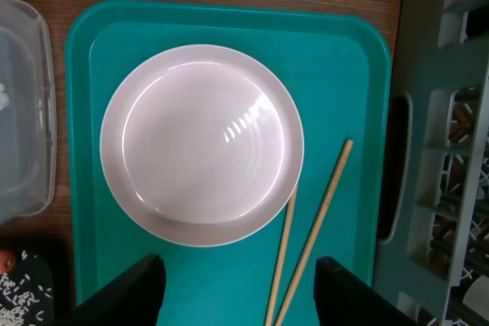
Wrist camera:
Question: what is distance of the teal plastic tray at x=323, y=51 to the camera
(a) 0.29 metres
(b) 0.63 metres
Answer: a

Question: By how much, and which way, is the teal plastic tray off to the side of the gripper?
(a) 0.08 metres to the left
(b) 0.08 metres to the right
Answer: b

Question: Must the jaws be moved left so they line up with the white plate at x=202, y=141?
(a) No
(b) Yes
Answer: b

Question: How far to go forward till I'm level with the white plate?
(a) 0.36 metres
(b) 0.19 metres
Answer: b

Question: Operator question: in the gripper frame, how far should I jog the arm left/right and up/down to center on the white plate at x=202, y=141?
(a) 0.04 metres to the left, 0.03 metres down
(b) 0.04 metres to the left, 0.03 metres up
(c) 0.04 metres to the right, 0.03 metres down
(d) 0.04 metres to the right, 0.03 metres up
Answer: a

